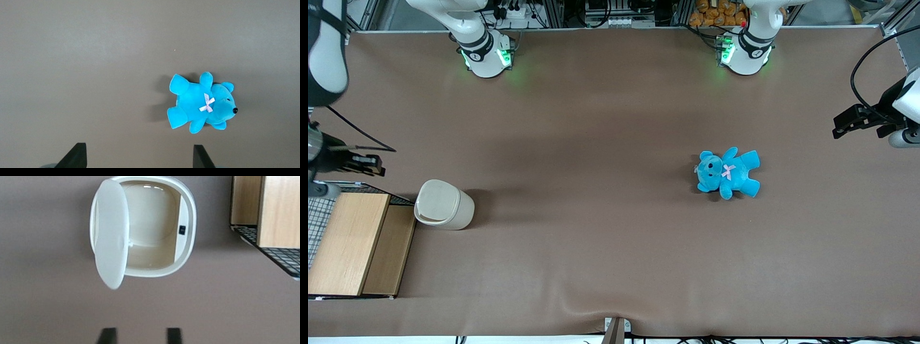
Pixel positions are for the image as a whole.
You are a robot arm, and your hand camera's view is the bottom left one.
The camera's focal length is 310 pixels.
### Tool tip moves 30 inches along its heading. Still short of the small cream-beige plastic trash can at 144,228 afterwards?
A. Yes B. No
B. No

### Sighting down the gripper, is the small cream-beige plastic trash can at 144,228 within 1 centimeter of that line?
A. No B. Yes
A. No

